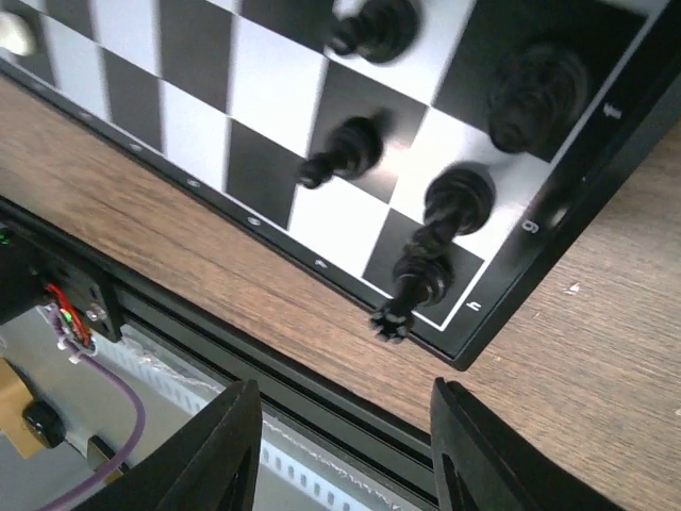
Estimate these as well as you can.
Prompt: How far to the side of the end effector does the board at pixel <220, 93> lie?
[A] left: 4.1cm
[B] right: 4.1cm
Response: A

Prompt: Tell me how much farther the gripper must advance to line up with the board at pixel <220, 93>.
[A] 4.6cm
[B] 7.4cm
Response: B

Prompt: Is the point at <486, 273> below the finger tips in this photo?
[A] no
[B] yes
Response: A

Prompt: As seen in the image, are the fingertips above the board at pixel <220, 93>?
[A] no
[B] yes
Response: A

